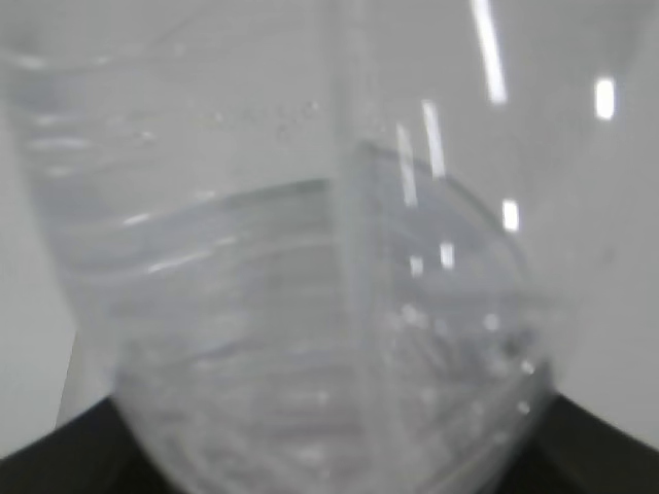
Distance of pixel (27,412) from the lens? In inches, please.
15.5 inches
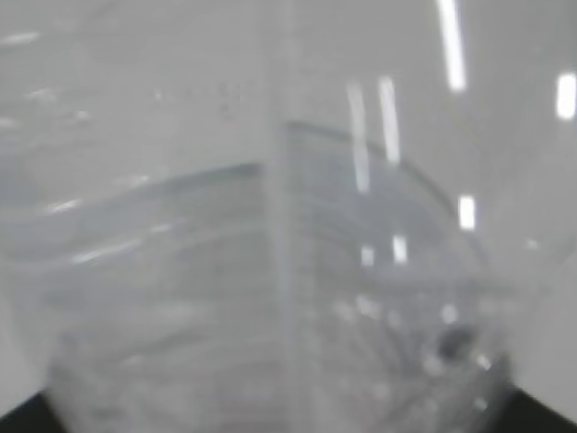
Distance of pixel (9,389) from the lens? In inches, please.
17.1 inches
